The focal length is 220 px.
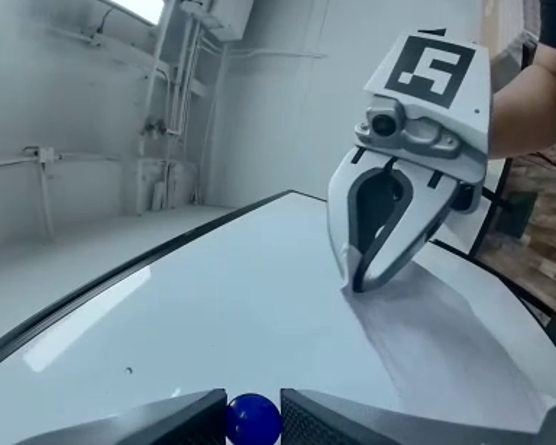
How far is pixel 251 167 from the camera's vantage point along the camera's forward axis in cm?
242.1

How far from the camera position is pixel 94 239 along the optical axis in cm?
105.2

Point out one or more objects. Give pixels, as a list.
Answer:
- sheet (439, 342)

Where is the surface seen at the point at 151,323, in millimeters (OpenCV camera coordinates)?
(-96, 73, 135)

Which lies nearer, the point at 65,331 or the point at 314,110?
the point at 65,331

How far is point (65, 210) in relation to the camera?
1087mm

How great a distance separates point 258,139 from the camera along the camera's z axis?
235.8 cm

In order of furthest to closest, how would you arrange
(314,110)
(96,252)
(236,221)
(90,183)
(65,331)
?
(314,110), (90,183), (96,252), (236,221), (65,331)

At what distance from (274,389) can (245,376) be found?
0.068 ft

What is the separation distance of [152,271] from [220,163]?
2.47 metres

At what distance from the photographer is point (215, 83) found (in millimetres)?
2314

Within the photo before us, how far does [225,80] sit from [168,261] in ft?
8.93

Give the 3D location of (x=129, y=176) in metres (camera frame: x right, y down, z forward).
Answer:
(-1.175, -0.433, 1.585)

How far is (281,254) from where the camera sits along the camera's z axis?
29.5 centimetres

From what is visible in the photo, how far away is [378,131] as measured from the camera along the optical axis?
6.40 inches

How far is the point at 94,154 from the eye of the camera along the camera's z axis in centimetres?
121.9

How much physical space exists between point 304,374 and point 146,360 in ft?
0.35

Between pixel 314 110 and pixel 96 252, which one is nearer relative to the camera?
pixel 96 252
